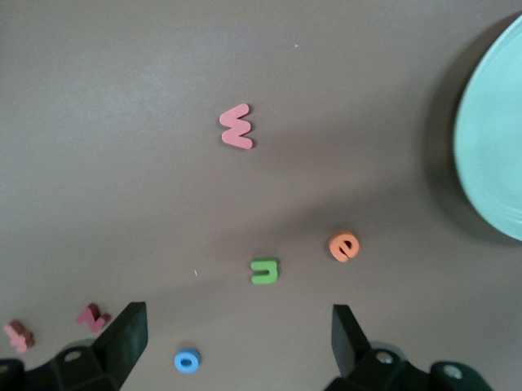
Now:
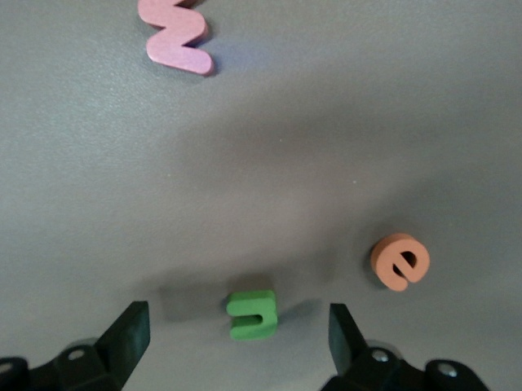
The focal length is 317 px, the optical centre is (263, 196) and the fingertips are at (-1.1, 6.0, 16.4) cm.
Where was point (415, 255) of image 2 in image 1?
[351, 243]
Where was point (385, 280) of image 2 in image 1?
[335, 255]
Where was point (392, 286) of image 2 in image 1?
[339, 258]
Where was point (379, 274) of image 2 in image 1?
[332, 252]
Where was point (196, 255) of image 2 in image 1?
[236, 236]
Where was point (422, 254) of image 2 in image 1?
[355, 242]
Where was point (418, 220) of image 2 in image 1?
[353, 224]
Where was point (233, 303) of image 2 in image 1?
[254, 263]
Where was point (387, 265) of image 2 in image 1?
[336, 247]
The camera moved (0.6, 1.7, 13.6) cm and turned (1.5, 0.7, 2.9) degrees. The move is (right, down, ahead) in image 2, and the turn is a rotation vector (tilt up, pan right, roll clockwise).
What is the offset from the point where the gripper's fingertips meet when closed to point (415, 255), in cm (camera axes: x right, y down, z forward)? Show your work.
Match in image 1: (351, 243)
Lens distortion: small
With the camera's turn undone = (351, 243) rotated by (-1.5, -0.7, -2.9) degrees = (350, 247)
Shift in x = 350 - 415 = -65 px
Pixels from centre = 350 - 263 = 87 px
Depth = (focal length * move right - pixels from centre * move ahead) / shift = (317 * 0.6 - 87 * 13.6) / (-65) = (190.2 - 1183.2) / (-65) = -993 / (-65) = 15.3 cm
Right of the camera = (x - centre x) * depth / focal length = (415 - 263) * 15.3 / 317 = 7.3 cm
Down from the camera = (y - centre y) * depth / focal length = (255 - 196) * 15.3 / 317 = 2.8 cm
From the fingertips = (right, down, depth) - fingertips = (7.3, 2.8, 15.3) - (-1.1, 6.0, 16.4) = (8.4, -3.2, -1.1) cm
Between the fingers? no
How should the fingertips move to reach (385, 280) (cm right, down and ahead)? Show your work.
Match in image 1: (335, 255)
Lens distortion: small
With the camera's turn undone = (335, 255) rotated by (-1.5, -0.7, -2.9) degrees = (334, 260)
Shift in x = 334 - 385 = -51 px
Pixels from centre = 334 - 263 = 71 px
Depth = (focal length * move right - pixels from centre * move ahead) / shift = (317 * 0.6 - 71 * 13.6) / (-51) = (190.2 - 965.6) / (-51) = -775.4 / (-51) = 15.2 cm
Right of the camera = (x - centre x) * depth / focal length = (385 - 263) * 15.2 / 317 = 5.8 cm
Down from the camera = (y - centre y) * depth / focal length = (280 - 196) * 15.2 / 317 = 4.0 cm
From the fingertips = (right, down, depth) - fingertips = (5.8, 4.0, 15.2) - (-1.1, 6.0, 16.4) = (6.9, -2.0, -1.2) cm
Between the fingers? no
